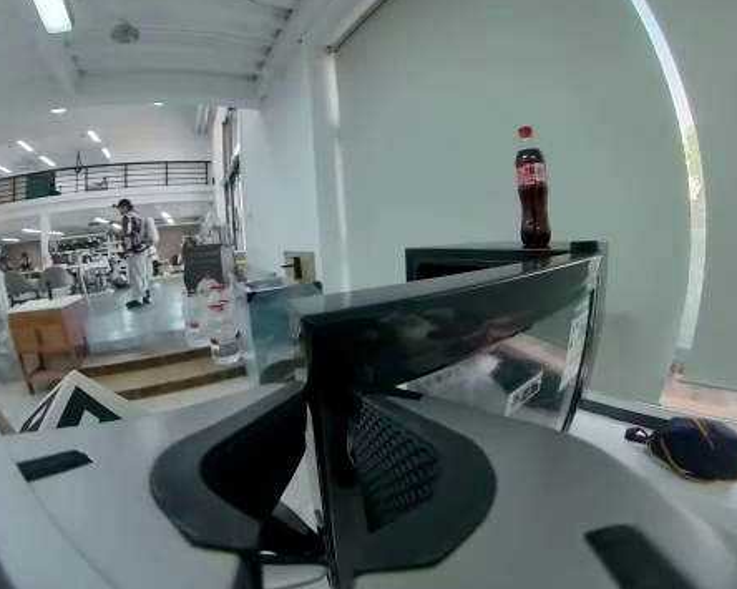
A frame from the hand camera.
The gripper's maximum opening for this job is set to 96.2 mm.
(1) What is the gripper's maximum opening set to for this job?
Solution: 96.2 mm
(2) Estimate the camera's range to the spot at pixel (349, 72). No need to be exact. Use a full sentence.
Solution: The range from the camera to the spot at pixel (349, 72) is 4 ft.
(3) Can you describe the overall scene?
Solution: This is a bright indoor workspace with white walls, a high ceiling and an upper level with a dark railing. Dark gripper fingers fill the foreground in front of a shiny black appliance-like object, with pale green blinds behind it. In the background on the left, a person in a cap stands near desks and chairs, and large clear bottles sit near some steps.
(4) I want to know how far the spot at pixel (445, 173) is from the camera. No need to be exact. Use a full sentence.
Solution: From the lens, the spot at pixel (445, 173) is about 3 ft away.
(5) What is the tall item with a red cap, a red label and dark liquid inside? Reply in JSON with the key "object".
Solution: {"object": "soda bottle"}
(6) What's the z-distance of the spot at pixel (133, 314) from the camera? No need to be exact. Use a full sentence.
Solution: Looking through the camera, the spot at pixel (133, 314) is about 8 ft away.
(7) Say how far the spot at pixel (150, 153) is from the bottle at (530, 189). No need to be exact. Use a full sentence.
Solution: distance from the spot at pixel (150, 153) to the bottle at (530, 189) is roughly 25 ft
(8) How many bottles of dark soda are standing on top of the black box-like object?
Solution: Just one
